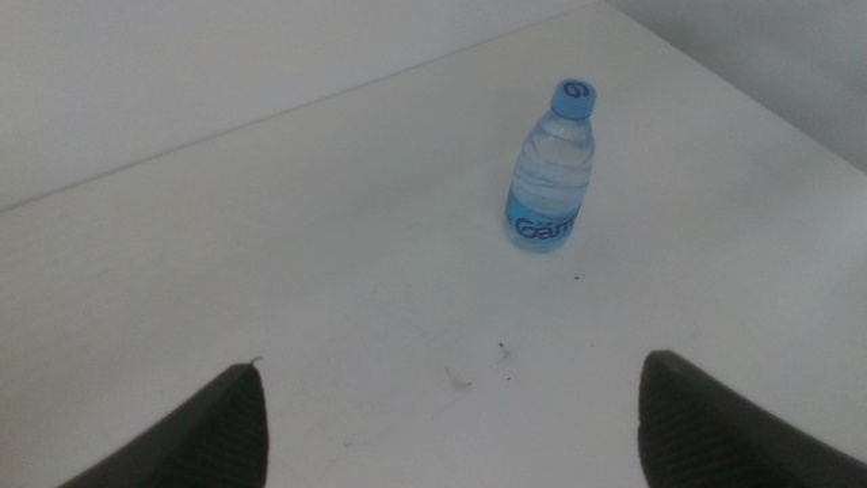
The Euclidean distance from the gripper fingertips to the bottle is 380 mm.
